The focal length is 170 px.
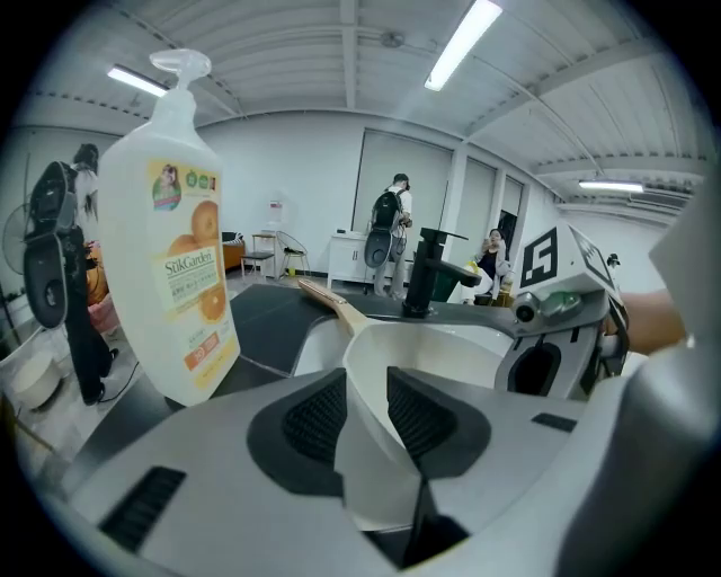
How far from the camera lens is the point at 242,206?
232.4cm

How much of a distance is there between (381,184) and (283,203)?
1604 millimetres

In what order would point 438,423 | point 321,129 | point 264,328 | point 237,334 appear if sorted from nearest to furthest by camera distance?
point 438,423 < point 237,334 < point 264,328 < point 321,129

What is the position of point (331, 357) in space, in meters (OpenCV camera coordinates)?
(-0.051, 0.118, 0.262)

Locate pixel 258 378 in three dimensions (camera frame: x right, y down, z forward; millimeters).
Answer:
(-116, 102, 157)

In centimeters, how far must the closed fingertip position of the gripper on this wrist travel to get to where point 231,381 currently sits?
16.0

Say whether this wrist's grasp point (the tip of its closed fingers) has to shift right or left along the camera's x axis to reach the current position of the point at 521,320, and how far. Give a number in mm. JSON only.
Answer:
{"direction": "right", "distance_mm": 147}

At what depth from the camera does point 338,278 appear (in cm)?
240.8

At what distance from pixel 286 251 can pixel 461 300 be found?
2.477 metres

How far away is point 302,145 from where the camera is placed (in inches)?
83.80

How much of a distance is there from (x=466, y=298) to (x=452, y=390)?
192.5 cm

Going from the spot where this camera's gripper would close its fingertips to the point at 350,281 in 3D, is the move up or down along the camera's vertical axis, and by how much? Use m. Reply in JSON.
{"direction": "up", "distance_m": 0.119}

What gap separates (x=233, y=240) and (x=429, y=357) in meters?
3.206

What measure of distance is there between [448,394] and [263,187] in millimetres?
3186

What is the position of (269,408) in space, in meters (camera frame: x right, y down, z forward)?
(-0.039, 0.052, 0.057)

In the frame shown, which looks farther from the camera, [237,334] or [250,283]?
[250,283]

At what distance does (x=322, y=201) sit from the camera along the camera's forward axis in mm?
2419

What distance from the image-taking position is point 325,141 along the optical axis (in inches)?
84.04

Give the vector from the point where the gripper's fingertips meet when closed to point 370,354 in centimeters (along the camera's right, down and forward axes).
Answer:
(0.3, 6.1, 16.1)

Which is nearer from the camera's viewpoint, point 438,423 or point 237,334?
point 438,423

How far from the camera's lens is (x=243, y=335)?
0.215 meters

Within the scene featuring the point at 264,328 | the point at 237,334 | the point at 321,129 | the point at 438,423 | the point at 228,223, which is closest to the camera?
the point at 438,423

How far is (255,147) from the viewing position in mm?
2044

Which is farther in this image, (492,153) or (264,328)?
(492,153)

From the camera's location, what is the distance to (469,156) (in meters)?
2.267

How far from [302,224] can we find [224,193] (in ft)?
5.168

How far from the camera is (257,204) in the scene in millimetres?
2339
